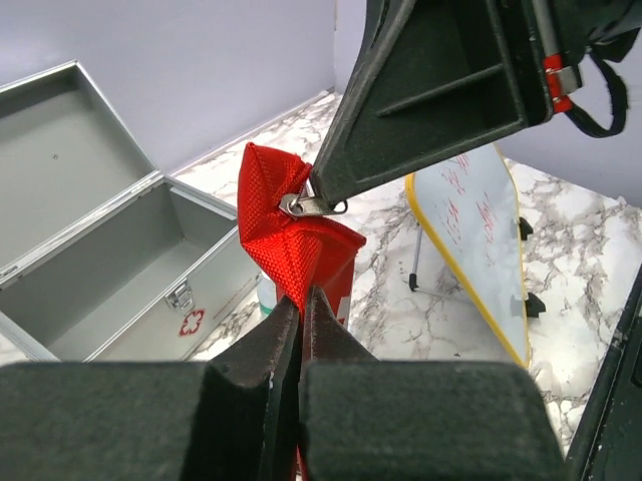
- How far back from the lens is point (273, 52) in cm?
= 79.7
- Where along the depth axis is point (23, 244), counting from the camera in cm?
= 44.6
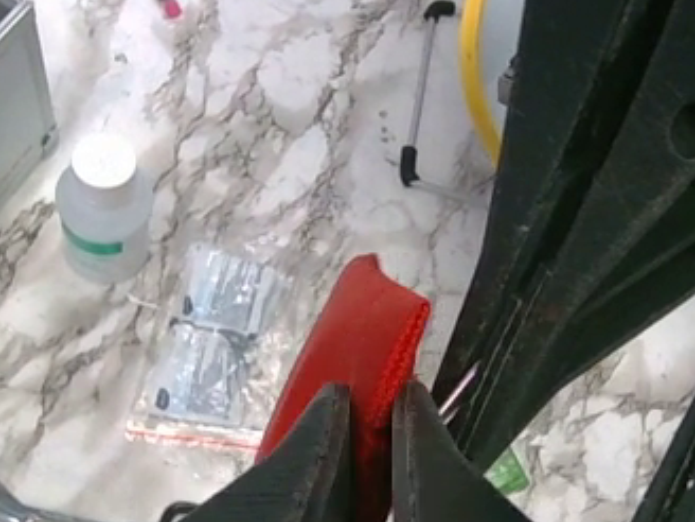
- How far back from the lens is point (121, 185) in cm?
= 39.0
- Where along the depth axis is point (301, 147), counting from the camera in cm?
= 53.1
